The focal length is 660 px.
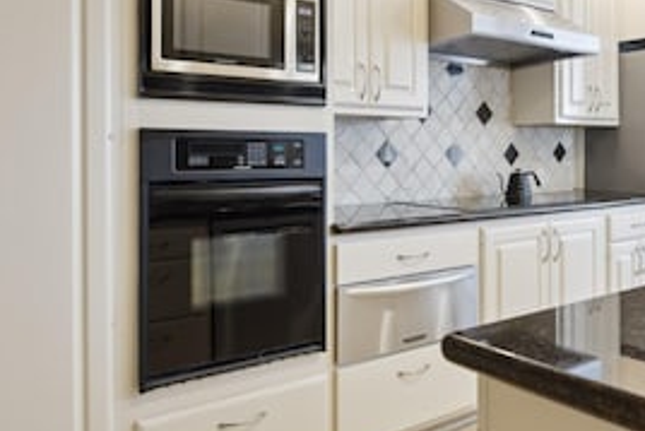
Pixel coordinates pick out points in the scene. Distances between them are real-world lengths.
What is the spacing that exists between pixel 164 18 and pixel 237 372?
1034 millimetres

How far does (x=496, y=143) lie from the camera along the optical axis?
331 centimetres

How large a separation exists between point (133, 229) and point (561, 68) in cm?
227

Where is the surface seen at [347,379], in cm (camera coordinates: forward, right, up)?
(224, 10, -54)

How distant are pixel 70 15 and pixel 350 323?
1242 mm

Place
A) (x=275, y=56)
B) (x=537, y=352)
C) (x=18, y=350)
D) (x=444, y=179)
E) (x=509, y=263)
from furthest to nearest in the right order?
(x=444, y=179) > (x=509, y=263) > (x=275, y=56) > (x=18, y=350) > (x=537, y=352)

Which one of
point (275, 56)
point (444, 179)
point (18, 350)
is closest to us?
point (18, 350)

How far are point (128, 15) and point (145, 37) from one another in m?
0.07

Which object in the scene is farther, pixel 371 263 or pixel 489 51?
pixel 489 51

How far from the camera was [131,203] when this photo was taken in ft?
5.97

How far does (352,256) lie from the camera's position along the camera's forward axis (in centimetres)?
221

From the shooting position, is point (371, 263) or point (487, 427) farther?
point (371, 263)

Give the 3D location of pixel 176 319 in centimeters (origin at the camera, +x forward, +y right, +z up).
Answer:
(191, -39, -28)

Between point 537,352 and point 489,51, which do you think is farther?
point 489,51

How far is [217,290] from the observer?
197cm

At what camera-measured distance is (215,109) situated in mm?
1912

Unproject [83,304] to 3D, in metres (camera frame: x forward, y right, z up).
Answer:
(1.77, -0.59, -0.22)

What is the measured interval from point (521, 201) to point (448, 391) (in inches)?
37.5

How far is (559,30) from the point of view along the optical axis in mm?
2790

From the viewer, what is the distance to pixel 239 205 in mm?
1969

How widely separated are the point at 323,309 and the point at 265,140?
58cm

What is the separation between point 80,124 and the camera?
1725mm

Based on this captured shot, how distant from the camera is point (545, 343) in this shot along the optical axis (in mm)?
724
